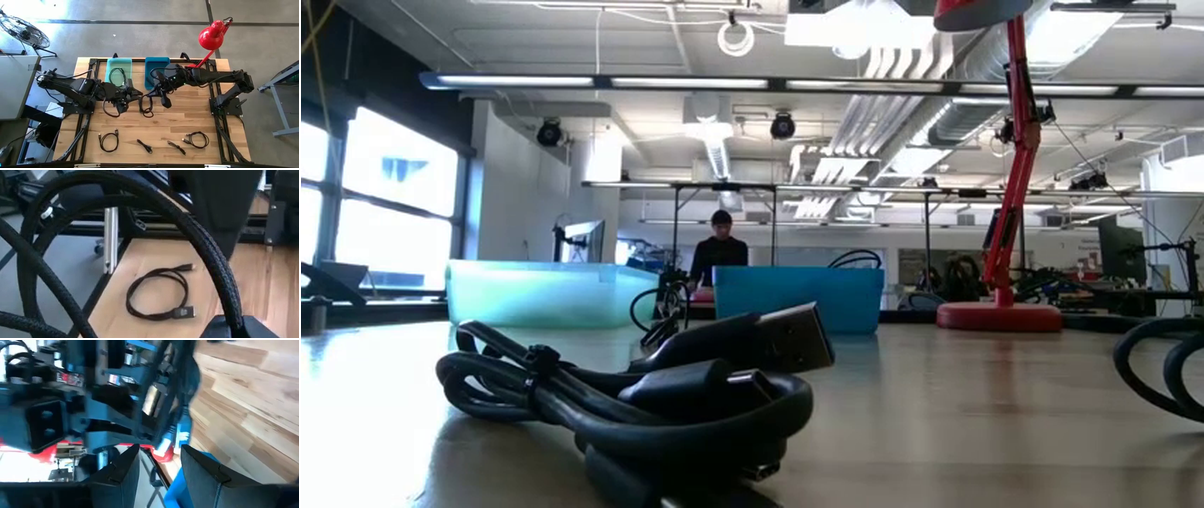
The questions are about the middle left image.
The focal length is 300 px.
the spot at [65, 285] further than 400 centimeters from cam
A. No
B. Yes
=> A. No
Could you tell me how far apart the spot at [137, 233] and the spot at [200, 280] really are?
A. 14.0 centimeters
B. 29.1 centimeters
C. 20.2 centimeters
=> C. 20.2 centimeters
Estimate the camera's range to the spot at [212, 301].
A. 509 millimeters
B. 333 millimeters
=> A. 509 millimeters
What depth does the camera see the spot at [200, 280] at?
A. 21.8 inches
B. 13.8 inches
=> A. 21.8 inches
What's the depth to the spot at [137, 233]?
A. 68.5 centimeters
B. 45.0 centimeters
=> A. 68.5 centimeters
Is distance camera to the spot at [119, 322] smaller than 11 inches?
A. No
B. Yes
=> A. No
